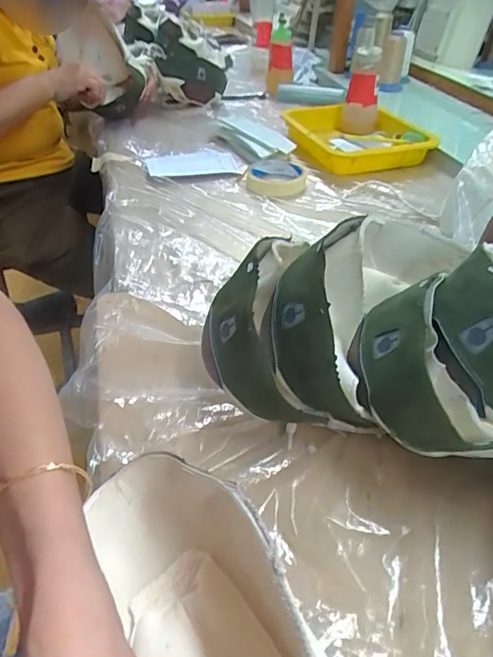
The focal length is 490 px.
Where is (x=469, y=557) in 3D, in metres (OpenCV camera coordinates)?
(0.141, 0.145, 0.308)

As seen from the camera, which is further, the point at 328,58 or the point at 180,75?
the point at 328,58

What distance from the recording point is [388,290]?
0.391 meters

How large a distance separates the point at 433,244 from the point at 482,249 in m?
0.057

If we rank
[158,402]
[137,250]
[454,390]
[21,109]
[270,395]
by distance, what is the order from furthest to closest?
[21,109] → [137,250] → [158,402] → [270,395] → [454,390]

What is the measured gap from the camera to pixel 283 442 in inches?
14.67

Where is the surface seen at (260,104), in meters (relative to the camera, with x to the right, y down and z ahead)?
(0.027, -0.439, 0.953)

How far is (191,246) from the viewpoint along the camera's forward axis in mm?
583

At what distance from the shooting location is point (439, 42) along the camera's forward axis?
938mm

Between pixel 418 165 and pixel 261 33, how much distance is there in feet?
1.981

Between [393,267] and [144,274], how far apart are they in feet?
0.906

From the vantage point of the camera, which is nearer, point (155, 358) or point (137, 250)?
point (155, 358)

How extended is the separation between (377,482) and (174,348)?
8.14 inches

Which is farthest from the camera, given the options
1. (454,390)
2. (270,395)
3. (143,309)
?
(143,309)

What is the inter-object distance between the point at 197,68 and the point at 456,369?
85.4cm

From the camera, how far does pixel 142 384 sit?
415 millimetres

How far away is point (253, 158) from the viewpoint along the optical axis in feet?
2.484

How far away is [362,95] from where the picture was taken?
83.9cm

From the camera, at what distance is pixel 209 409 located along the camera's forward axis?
389 mm

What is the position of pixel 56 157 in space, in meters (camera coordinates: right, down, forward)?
(-0.377, -0.340, 0.967)

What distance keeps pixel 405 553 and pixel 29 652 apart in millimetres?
223

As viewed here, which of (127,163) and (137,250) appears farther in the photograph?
(127,163)

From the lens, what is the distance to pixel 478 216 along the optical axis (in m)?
0.526
